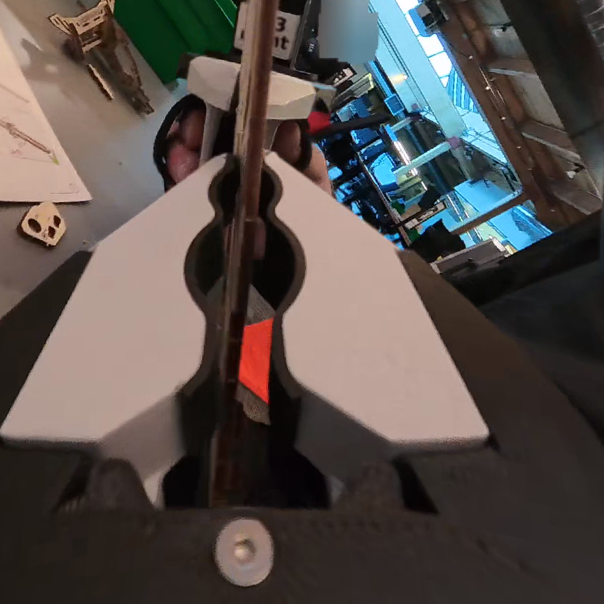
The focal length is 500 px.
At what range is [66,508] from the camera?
6.1 cm

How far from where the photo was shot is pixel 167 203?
0.103 meters

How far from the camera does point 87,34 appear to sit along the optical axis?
1.109ft

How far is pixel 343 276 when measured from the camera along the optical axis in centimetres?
9.1

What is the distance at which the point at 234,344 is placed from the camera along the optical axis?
12.2cm

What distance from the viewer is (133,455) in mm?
69

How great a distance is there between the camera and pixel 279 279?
108mm

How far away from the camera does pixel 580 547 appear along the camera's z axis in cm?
6.3
